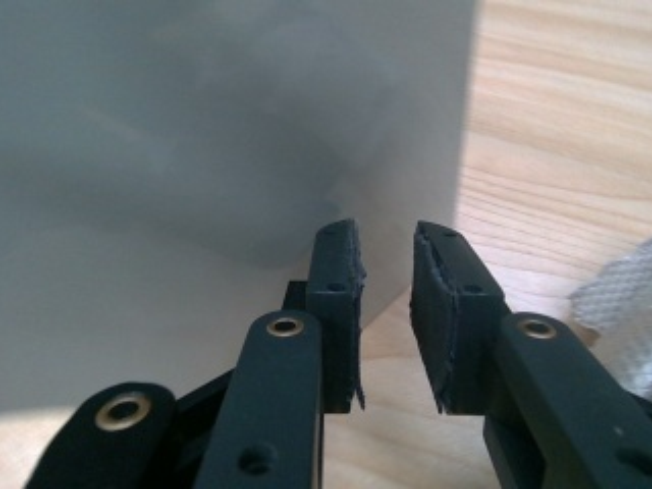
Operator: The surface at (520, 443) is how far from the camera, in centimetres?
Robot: 6.7 cm
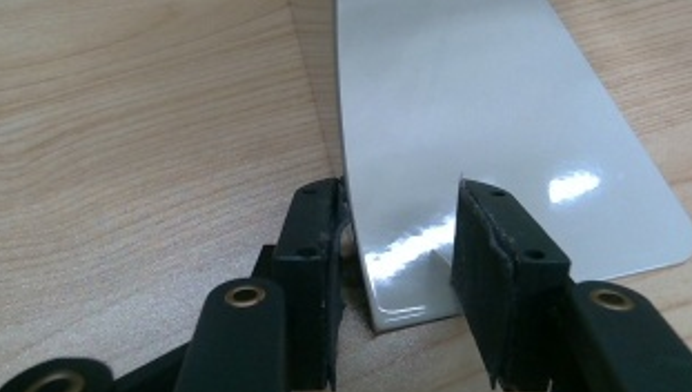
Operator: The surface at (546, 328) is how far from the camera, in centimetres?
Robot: 7.1 cm
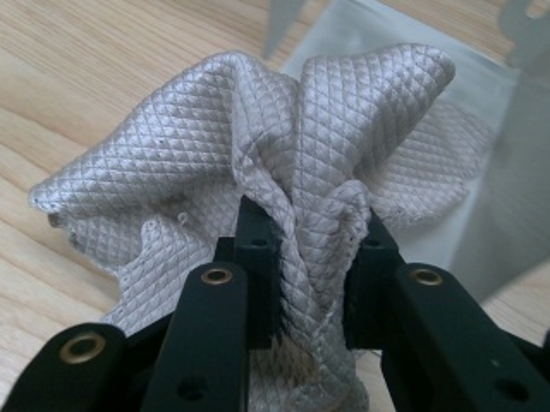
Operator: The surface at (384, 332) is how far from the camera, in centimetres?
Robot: 7.6 cm
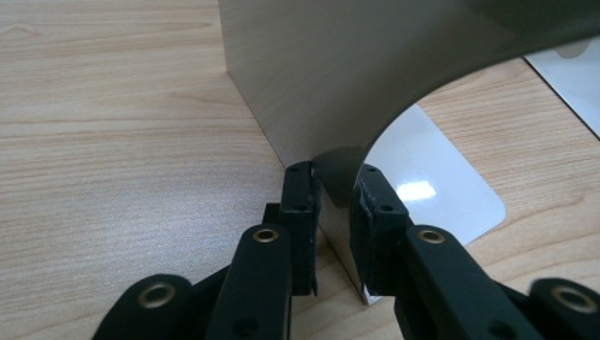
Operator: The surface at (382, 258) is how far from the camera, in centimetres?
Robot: 7.6 cm
